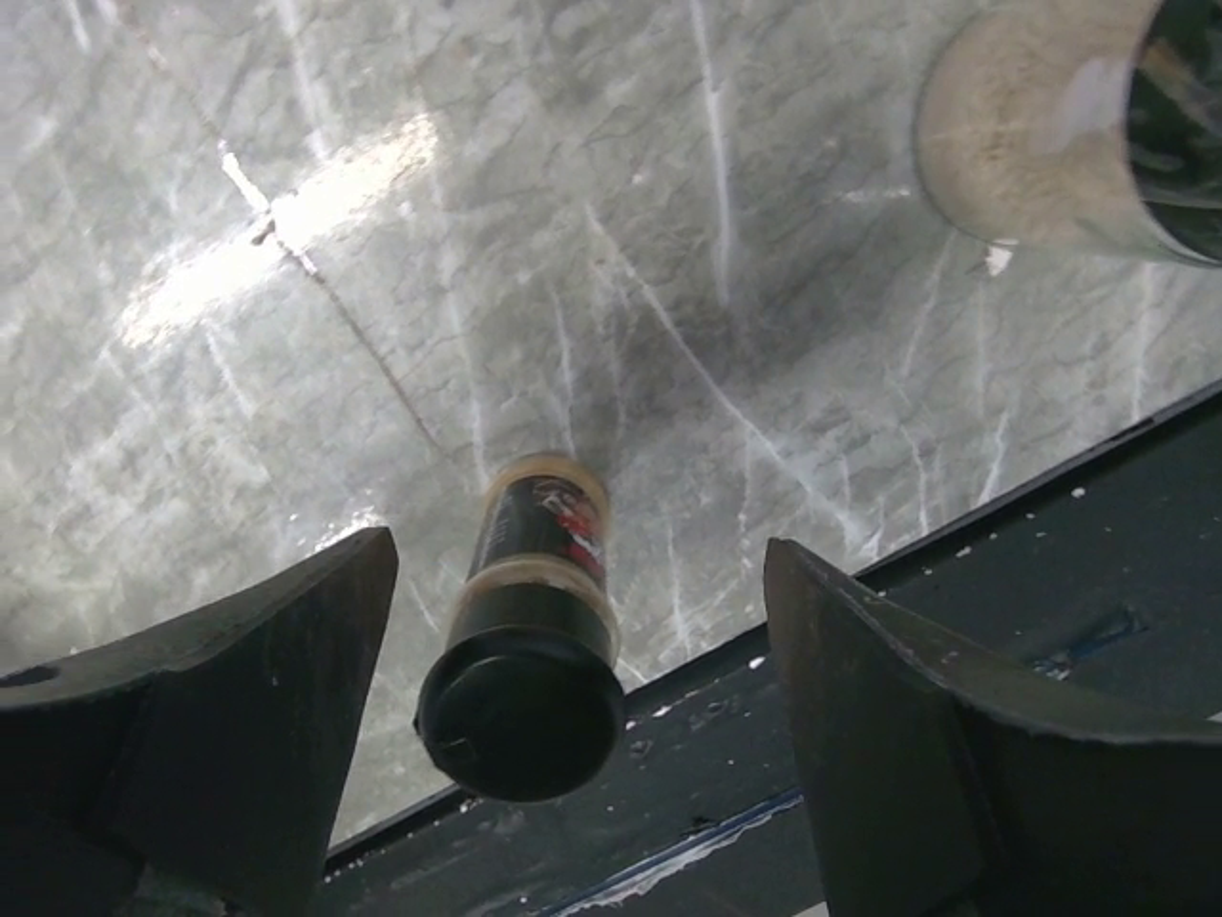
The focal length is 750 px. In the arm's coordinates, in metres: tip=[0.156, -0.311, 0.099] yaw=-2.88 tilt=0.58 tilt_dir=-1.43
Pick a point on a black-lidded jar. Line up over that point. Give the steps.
Black-lidded jar: pixel (520, 717)
Where the gripper would land: (569, 434)
Error right in the picture ≈ -0.011 m
Error up in the picture ≈ -0.026 m
Picture right, in the arm's axes = (cos(yaw), sin(yaw)) = (cos(-2.88), sin(-2.88)) = (-0.966, -0.259)
Picture up, in the arm's axes = (-sin(yaw), cos(yaw)) = (0.259, -0.966)
Move = error right × picture right + error up × picture up = -0.011 × (-0.966, -0.259) + (-0.026) × (0.259, -0.966) = (0.004, 0.028) m
Goal = tip + move = (0.156, -0.311) + (0.004, 0.028) = (0.160, -0.283) m
Length of the move = √(0.004² + 0.028²) = 0.028 m
Already lined up (within 0.02 m)? 0.028 ≥ 0.02, so no
